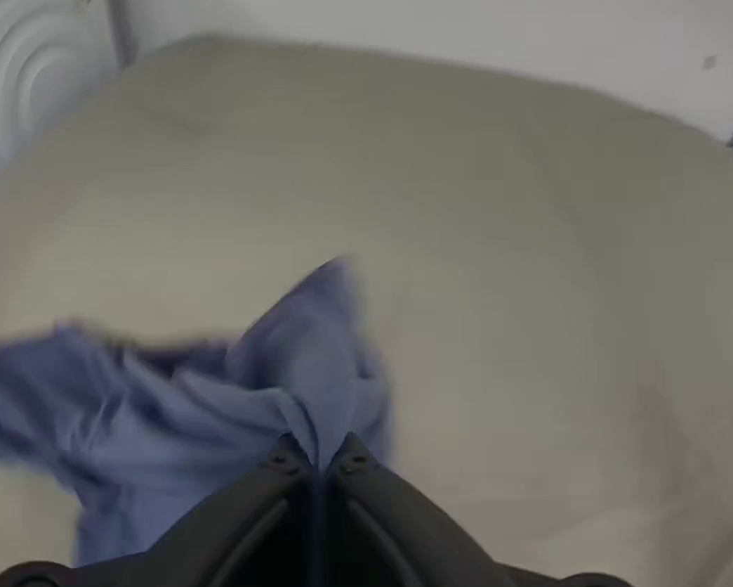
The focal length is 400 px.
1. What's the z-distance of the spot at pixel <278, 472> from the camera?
8.8 cm
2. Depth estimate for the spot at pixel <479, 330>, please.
32.7 cm
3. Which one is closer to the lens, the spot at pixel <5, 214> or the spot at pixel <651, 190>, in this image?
the spot at pixel <5, 214>
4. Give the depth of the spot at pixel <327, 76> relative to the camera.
63.3 cm
